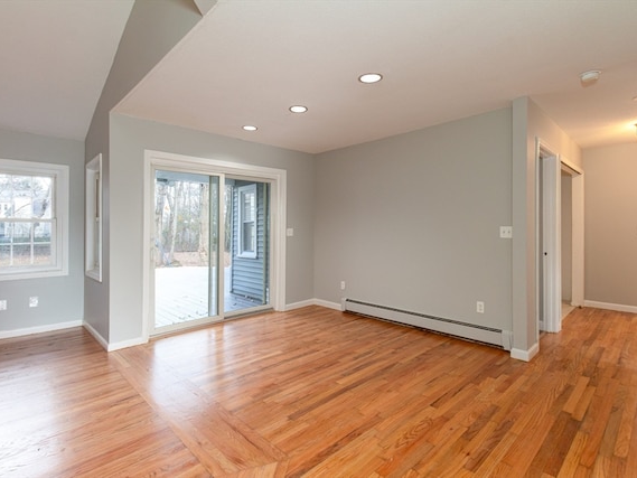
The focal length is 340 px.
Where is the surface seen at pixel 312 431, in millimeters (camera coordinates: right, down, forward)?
(-35, 1205, 2115)

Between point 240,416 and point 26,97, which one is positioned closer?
point 240,416

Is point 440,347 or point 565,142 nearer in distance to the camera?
point 440,347

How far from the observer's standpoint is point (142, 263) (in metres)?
3.72

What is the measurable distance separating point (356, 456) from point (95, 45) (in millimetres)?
3964

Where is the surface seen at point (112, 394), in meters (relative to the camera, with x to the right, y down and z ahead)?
(-1.59, 1.20, 2.59)

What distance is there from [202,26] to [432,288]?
11.5 ft

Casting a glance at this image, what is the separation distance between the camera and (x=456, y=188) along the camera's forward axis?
12.8ft

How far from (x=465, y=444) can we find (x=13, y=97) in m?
4.99

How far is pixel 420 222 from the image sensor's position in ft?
13.8

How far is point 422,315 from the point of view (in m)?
4.18

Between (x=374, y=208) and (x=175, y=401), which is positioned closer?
(x=175, y=401)

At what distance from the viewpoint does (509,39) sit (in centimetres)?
218

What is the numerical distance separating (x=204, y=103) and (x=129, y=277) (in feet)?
6.54

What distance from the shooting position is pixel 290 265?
17.3 feet

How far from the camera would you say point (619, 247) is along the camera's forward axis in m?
5.08

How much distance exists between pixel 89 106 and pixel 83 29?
108cm

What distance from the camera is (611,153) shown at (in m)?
5.09

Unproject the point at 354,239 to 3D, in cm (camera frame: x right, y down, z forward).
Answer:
(53, 0, 501)

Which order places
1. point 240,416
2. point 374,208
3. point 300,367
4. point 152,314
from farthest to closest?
point 374,208 > point 152,314 > point 300,367 > point 240,416

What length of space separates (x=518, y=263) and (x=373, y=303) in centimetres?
201

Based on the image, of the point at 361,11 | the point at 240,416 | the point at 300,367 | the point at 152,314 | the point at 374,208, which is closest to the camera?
the point at 361,11

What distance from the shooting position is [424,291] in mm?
4186
